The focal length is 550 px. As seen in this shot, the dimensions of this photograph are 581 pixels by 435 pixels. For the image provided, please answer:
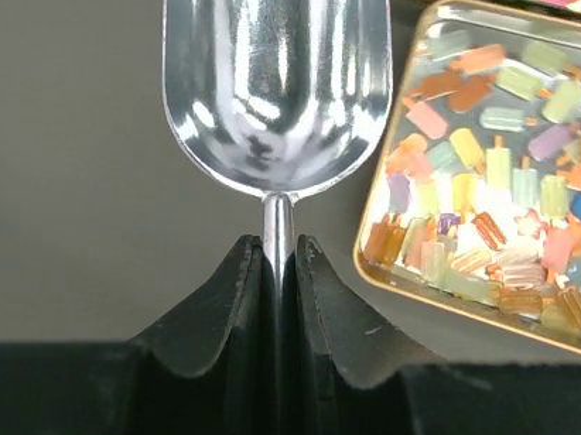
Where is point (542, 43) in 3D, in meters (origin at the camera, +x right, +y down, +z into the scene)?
(0.167, -0.116, 0.361)

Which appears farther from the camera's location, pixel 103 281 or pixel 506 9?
pixel 103 281

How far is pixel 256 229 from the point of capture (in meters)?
0.413

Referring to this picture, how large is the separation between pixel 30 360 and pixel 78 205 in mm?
436

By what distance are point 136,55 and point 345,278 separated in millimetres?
235

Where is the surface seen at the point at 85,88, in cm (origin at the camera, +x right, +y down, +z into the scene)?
(-16.5, -10.4, 43.2)

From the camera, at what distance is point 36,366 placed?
0.110 feet

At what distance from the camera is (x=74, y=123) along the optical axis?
1.430 feet

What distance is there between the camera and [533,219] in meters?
0.373

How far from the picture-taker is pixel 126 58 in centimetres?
42.4

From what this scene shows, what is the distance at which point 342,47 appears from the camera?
13.2cm

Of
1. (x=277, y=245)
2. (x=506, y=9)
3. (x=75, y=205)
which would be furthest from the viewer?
(x=75, y=205)

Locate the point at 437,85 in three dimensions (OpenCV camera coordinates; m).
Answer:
(0.101, -0.091, 0.376)

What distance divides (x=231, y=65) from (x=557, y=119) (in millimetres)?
303

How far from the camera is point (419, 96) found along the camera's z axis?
1.244 ft

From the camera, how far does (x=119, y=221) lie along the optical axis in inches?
17.13

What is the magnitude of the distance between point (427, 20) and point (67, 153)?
29.5 centimetres

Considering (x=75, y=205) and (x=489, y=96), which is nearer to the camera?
(x=489, y=96)

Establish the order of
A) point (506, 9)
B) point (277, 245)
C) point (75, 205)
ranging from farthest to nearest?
point (75, 205)
point (506, 9)
point (277, 245)

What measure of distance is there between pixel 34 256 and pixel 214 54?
1.253ft

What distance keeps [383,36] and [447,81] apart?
0.842ft

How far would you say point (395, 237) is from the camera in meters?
0.392

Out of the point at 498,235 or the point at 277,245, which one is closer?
the point at 277,245
